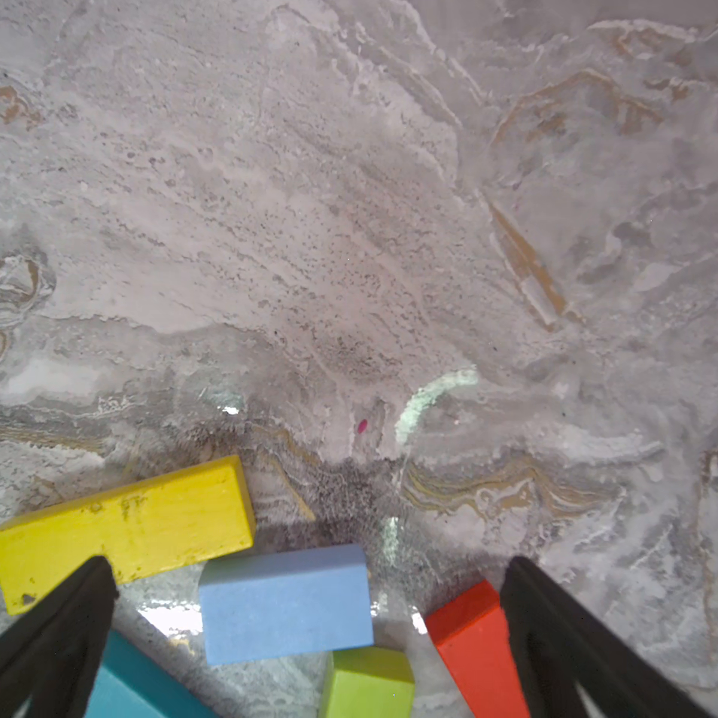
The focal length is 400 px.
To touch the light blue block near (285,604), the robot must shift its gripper 0.7 cm to the left, 5.1 cm down and 2.8 cm forward.
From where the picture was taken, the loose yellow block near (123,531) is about 14.1 cm away.
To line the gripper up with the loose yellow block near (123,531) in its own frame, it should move 6.4 cm to the left and 2.8 cm down.
